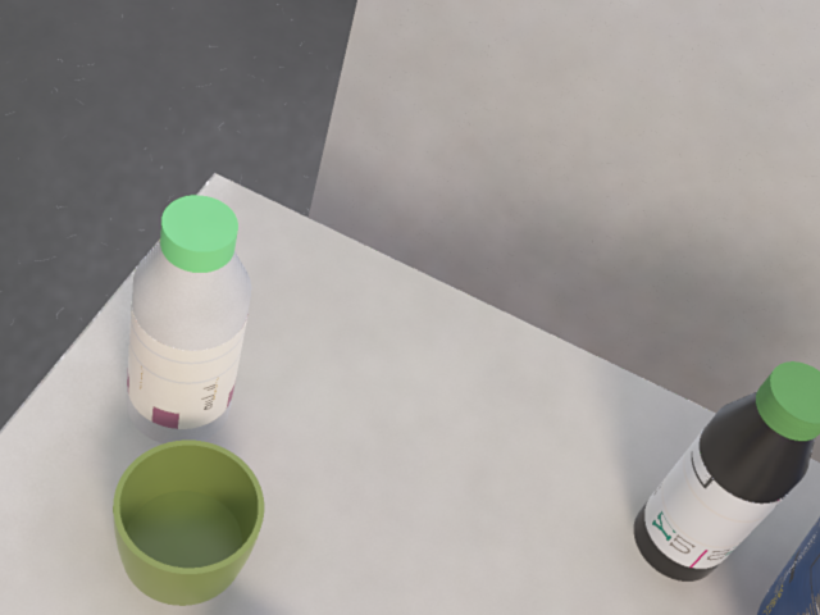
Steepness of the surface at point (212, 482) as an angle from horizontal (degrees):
83
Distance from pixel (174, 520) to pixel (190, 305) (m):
0.106
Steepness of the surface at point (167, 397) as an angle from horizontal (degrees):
90
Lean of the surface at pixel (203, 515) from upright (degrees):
90
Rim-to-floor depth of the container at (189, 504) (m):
0.034
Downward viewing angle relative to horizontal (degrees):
50
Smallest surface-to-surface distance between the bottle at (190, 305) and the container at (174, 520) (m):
0.021
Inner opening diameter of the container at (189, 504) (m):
0.057
